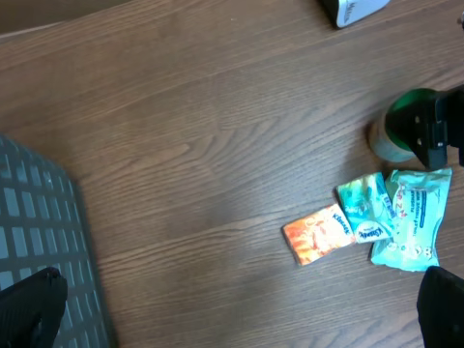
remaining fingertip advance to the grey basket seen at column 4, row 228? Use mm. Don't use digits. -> One hundred thirty-six millimetres
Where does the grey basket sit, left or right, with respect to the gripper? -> Left
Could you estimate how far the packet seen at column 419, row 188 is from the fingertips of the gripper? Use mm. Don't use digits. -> Three hundred fifty-nine millimetres
